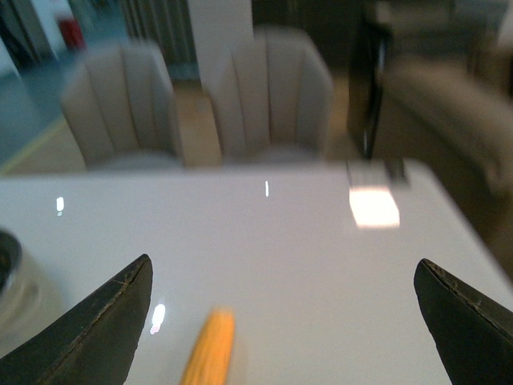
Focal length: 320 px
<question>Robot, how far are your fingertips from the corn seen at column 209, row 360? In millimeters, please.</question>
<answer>258</answer>
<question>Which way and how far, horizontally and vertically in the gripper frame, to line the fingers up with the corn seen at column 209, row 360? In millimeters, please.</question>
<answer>55 to the left, then 226 down</answer>
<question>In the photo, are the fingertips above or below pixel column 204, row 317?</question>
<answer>above</answer>
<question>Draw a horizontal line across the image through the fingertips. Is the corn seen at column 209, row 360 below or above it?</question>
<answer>below</answer>
